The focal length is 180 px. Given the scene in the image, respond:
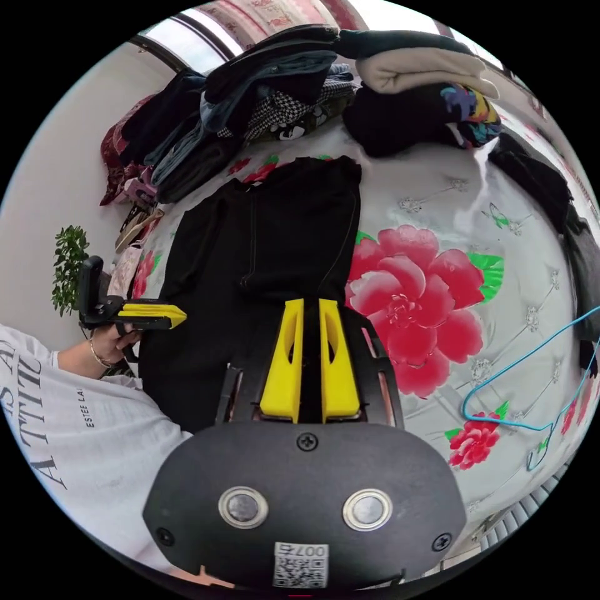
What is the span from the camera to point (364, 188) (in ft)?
0.80

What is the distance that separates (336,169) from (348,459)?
0.35m

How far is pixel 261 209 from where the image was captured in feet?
0.97

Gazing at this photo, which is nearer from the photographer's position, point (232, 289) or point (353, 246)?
point (353, 246)

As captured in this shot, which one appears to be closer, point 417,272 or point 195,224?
point 417,272

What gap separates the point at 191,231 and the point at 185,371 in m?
0.33

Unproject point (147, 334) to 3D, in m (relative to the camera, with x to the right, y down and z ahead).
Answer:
(-0.425, 0.078, 0.373)

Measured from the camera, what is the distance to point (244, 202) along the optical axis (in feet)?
1.05

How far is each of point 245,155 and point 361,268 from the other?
56.6cm

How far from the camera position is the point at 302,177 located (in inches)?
10.82

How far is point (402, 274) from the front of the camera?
19.5 cm

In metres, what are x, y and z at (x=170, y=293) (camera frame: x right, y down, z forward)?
(-0.318, -0.032, 0.357)

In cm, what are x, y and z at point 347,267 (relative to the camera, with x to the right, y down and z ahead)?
(6.0, -5.1, 22.0)

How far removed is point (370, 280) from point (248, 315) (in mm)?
184

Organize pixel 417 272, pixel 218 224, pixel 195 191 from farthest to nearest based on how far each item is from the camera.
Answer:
1. pixel 195 191
2. pixel 218 224
3. pixel 417 272

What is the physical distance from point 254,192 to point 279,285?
0.773ft

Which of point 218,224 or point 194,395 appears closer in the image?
point 194,395

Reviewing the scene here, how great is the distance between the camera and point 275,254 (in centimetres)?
25.9

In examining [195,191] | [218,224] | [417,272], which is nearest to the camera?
[417,272]

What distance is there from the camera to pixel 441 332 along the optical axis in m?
0.16

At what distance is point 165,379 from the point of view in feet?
1.00

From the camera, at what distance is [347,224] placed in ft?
0.75

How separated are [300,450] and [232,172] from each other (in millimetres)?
629
